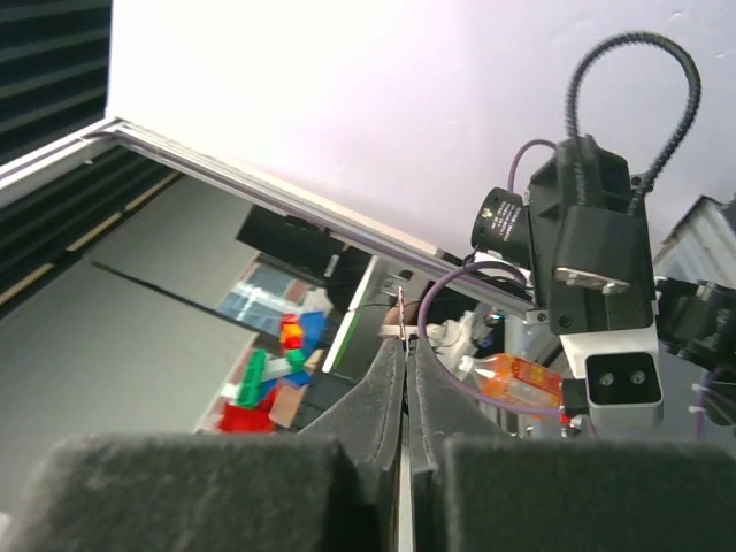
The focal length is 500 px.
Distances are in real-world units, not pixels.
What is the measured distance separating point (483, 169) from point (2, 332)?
2.934 metres

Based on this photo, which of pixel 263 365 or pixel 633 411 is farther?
pixel 263 365

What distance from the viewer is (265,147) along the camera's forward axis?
2.836 feet

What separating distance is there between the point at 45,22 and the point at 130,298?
1.531 meters

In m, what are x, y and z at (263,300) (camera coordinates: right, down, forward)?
(-0.716, 0.173, 3.555)

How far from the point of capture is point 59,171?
0.747 m

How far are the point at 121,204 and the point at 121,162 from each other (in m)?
0.327

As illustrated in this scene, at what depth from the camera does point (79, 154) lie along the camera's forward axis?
78.2cm

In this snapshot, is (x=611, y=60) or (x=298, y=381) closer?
(x=611, y=60)

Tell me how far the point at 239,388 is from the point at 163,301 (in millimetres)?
958

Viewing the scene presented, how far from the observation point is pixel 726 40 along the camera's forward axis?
60.7 centimetres

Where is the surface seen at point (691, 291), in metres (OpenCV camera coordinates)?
(0.320, 0.015, 0.464)

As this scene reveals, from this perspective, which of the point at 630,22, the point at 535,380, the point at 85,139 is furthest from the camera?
the point at 535,380

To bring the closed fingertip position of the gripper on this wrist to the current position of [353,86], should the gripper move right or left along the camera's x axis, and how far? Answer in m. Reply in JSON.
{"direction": "left", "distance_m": 0.032}

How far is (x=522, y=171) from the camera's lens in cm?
77.2

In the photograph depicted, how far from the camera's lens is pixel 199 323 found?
127.63 inches

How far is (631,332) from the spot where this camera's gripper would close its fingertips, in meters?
0.217

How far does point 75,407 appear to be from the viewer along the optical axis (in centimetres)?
257.9

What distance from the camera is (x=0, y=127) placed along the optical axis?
2.392 meters

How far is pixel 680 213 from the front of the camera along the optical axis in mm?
752

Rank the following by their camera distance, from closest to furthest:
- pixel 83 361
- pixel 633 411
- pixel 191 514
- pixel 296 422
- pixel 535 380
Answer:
pixel 191 514 → pixel 633 411 → pixel 535 380 → pixel 296 422 → pixel 83 361

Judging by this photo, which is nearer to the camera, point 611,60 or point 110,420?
point 611,60

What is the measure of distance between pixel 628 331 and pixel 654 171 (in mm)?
103

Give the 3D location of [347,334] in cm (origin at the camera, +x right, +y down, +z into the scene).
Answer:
(-4.0, 12.1, 104.5)

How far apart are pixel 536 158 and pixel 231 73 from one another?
49.4 centimetres

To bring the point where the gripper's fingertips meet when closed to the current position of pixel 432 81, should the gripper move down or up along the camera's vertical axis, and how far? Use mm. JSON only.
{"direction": "up", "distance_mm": 308}

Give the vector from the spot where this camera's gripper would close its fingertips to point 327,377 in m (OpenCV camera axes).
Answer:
(-0.233, 0.546, 2.652)
